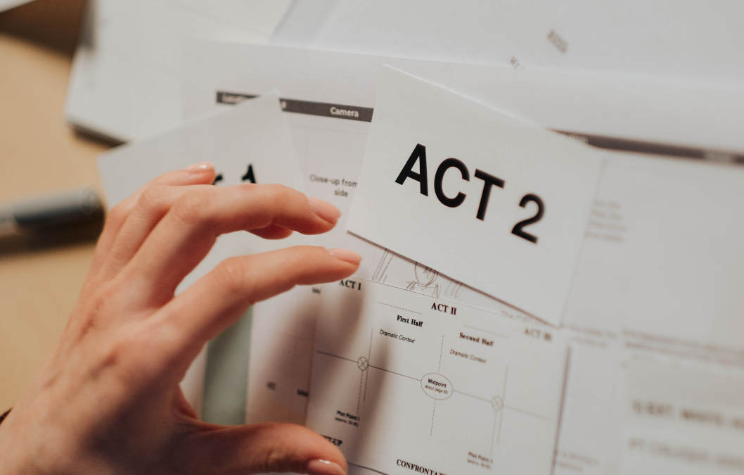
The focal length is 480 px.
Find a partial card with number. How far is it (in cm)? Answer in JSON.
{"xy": [476, 193], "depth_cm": 18.7}
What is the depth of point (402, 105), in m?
0.194
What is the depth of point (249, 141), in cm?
21.5
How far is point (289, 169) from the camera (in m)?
0.212
